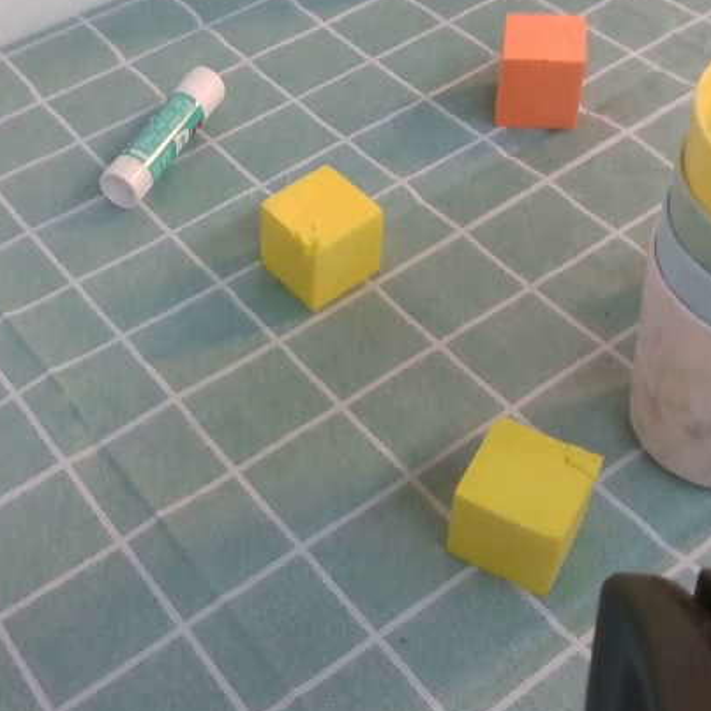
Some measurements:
1. If the photo is cropped starting at the lower edge, would the yellow cube located at column 523, row 496 be removed before the orange cube located at column 546, row 43?
(A) yes (B) no
A
2. To remove the yellow cube located at column 523, row 496 from the shot by discarding one half, left or right, which half goes?
(A) right (B) left
A
